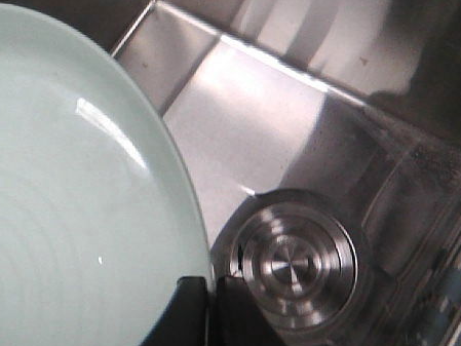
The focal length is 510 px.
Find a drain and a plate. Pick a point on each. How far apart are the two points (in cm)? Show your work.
Drain: pixel (292, 250), depth ~ 42.6 cm
Plate: pixel (43, 221), depth ~ 16.6 cm
Gap in the image plane ~ 12.9 cm
Depth gap = 42.6 - 16.6 = 26.0 cm
Straight-line distance = sqrt(gap in the image plane**2 + depth gap**2) = sqrt(12.9**2 + 26.0**2) = 29.0 cm
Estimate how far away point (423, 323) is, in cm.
23.6
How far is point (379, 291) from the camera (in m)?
0.397
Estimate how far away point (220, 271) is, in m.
0.435
